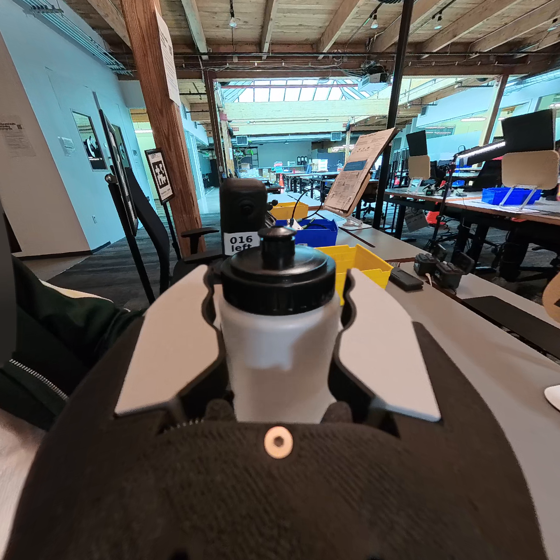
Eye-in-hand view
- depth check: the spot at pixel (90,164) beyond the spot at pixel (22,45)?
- yes
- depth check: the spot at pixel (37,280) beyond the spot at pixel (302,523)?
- yes
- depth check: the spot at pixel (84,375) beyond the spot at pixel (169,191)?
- no
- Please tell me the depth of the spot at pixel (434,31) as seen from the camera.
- 478 centimetres
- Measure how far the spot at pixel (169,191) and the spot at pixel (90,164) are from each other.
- 336 centimetres
